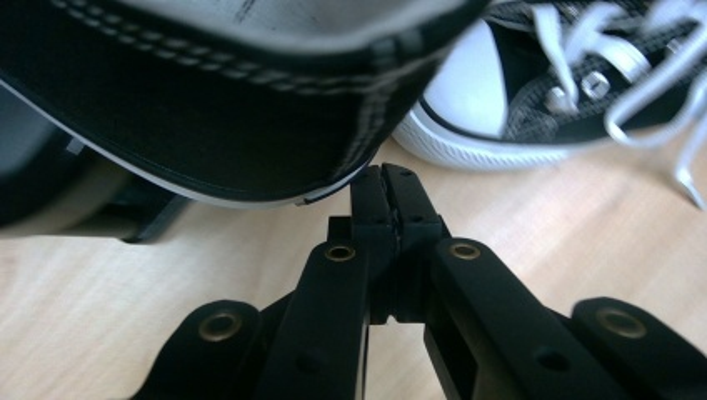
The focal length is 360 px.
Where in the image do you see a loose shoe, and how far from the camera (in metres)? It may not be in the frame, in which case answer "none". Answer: (532, 92), 0.156 meters
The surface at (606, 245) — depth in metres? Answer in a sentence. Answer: The range from the camera to the surface at (606, 245) is 0.199 meters.
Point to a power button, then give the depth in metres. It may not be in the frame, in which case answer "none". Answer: none
